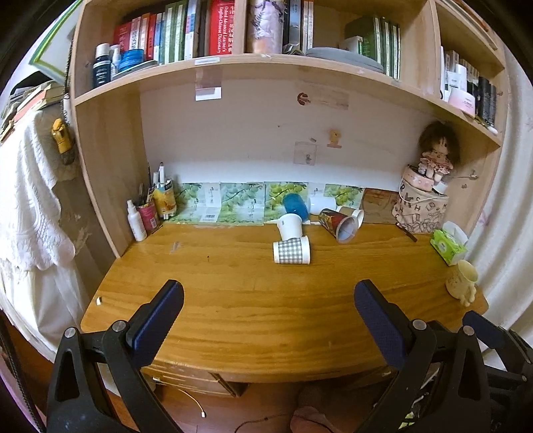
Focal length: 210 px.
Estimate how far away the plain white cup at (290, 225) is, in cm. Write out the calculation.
Physical size ≈ 6.3 cm
Edges: (278, 228), (302, 224)
Size in the image = √((302 - 278)² + (228 - 224)²) = 24 px
Depth = focal length × physical size / size in the image = 210 × 6.3 / 24 = 55.1 cm
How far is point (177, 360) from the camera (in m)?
0.25
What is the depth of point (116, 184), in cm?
46.7
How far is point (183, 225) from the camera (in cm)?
60.4
